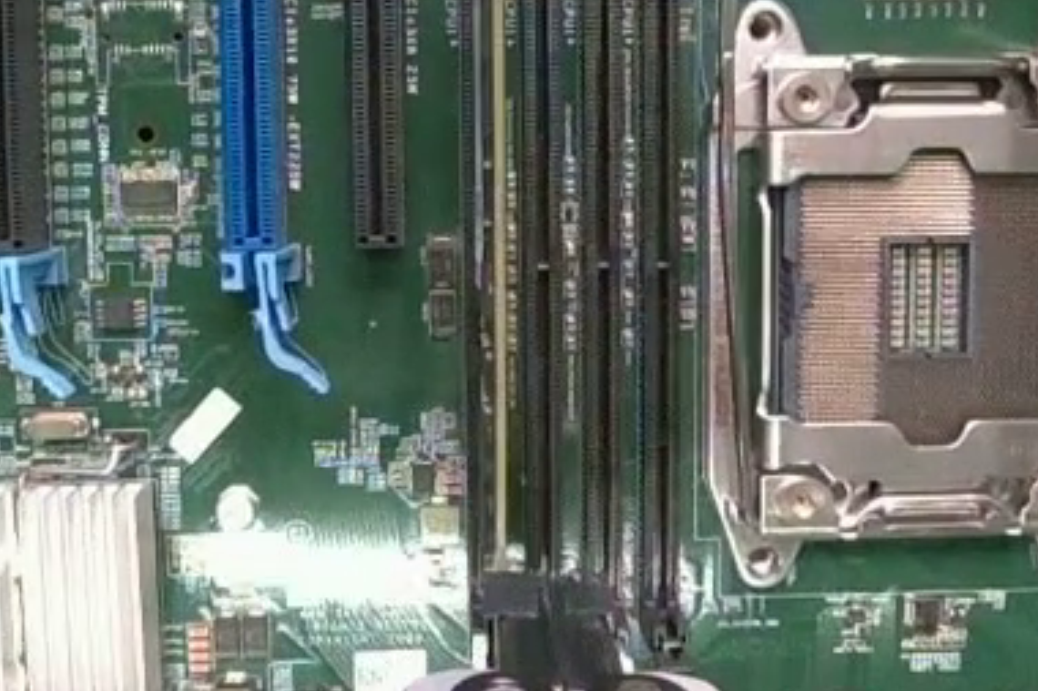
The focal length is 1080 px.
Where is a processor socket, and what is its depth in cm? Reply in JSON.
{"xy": [943, 228], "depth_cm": 18.6}
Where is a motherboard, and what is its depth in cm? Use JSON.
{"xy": [457, 75], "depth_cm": 18.5}
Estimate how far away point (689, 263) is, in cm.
18.6
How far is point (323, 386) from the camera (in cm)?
17.4
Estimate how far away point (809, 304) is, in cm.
18.6
